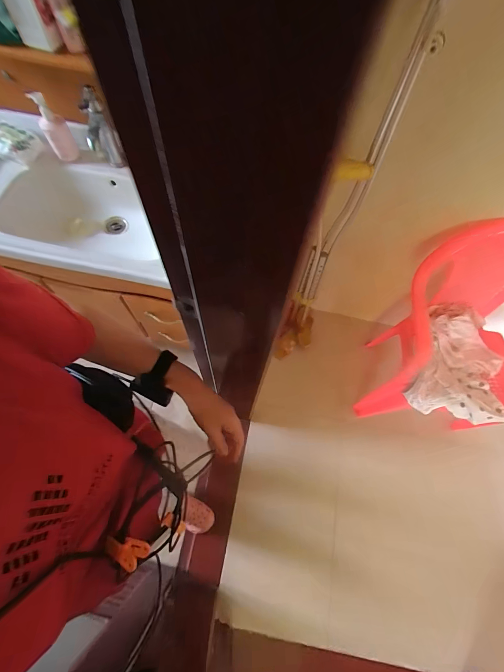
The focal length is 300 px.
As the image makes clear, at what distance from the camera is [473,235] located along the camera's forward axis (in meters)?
0.97

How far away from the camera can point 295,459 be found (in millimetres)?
1326

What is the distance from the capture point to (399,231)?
162.3cm

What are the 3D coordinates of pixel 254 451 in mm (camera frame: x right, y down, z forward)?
(10, 504, 1320)

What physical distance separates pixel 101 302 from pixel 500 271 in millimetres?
1320

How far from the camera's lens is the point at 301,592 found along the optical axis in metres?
1.17

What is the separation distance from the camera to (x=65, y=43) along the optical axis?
651 mm

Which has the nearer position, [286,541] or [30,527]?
[30,527]

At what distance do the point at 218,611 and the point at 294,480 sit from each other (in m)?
0.53

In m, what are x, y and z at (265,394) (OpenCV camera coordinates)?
(0.067, 0.291, 1.512)

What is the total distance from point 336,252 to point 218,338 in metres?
1.07

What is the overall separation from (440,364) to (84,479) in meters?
1.15

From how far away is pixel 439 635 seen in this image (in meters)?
1.15

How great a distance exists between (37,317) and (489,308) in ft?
4.57

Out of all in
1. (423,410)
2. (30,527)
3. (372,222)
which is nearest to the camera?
(30,527)

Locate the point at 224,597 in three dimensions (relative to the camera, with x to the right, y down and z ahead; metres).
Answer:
(-0.102, 0.990, 1.142)

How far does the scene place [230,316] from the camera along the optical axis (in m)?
1.03

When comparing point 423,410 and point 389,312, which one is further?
point 389,312

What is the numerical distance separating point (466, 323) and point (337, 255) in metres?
0.85

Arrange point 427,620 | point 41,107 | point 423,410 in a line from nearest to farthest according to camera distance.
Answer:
point 41,107
point 423,410
point 427,620

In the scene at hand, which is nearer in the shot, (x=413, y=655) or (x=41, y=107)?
(x=41, y=107)

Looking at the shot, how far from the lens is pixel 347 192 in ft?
2.85

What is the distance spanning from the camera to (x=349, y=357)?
1.47 metres
